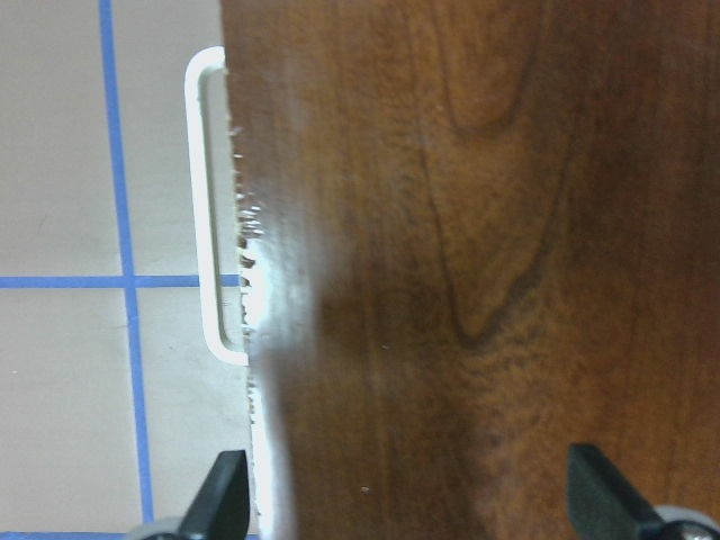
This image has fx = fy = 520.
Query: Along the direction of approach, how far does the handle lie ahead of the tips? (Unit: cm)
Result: Approx. 12.6 centimeters.
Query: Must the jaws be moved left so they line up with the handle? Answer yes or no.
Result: Yes.
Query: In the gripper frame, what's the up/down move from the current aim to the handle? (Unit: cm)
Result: Up by 15.3 centimeters.
